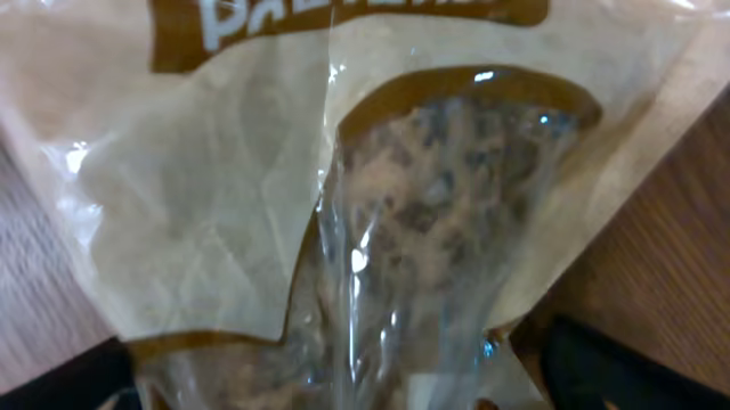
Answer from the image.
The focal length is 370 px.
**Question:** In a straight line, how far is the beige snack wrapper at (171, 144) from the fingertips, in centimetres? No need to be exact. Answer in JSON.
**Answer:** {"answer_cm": 8}

